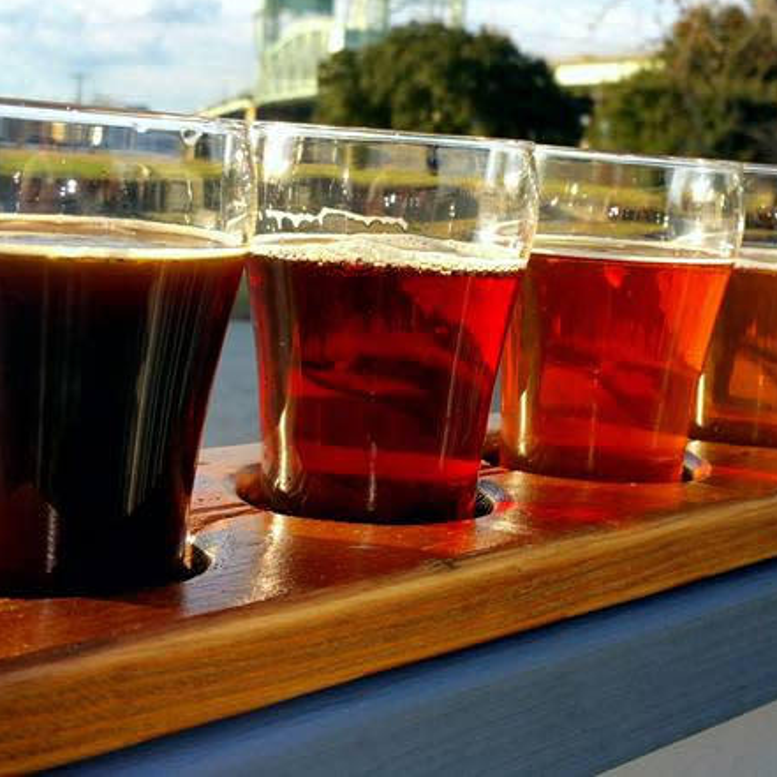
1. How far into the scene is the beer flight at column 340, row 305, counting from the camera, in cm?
48.5 cm or so.
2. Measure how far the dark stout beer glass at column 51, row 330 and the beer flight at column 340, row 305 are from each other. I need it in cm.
Somewhere around 8.9 cm.
